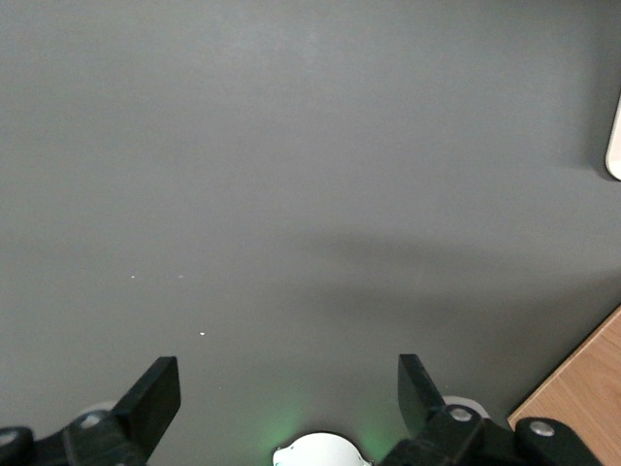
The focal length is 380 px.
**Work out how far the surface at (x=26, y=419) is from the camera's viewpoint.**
About 0.722 meters

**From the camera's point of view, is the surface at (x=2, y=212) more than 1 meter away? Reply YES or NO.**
NO

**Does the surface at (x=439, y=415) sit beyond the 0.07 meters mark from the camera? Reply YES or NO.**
YES

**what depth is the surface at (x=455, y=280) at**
About 0.590 meters

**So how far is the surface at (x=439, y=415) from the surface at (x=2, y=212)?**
About 0.736 meters

